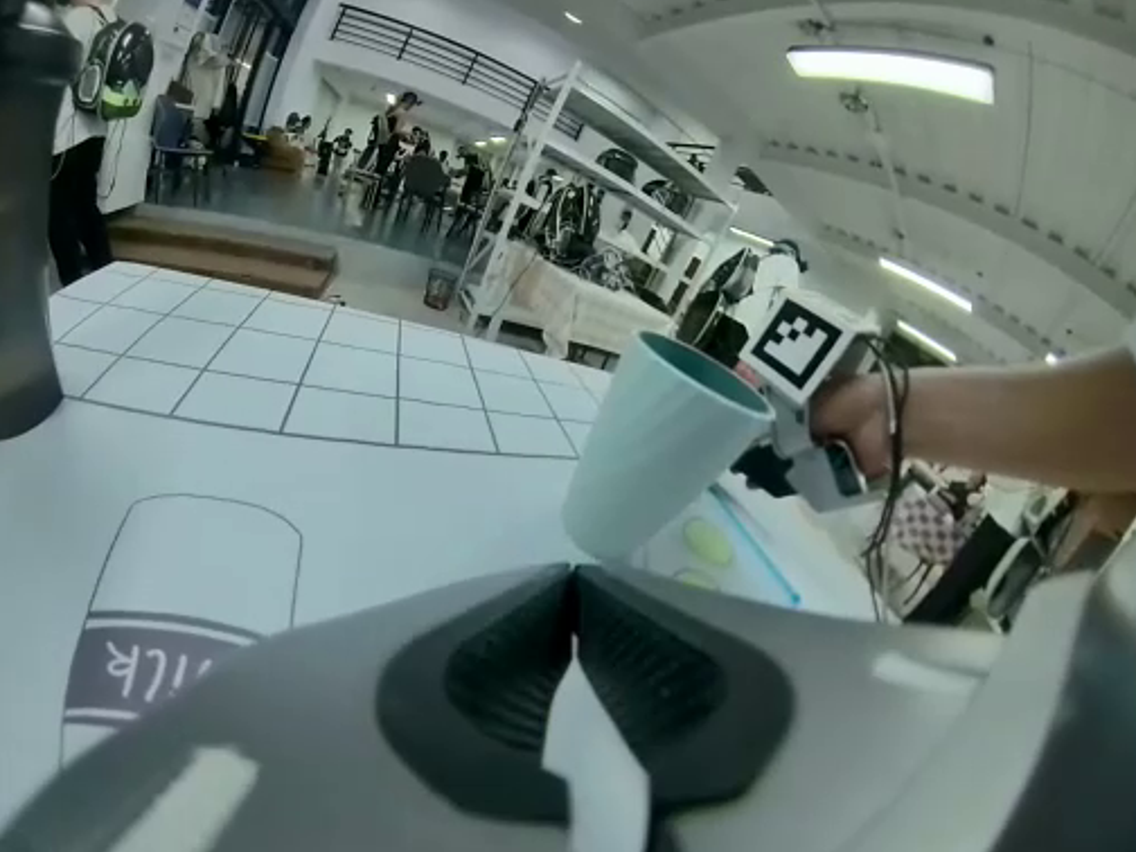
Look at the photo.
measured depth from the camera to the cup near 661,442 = 0.142 meters
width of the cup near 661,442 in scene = 0.065 meters
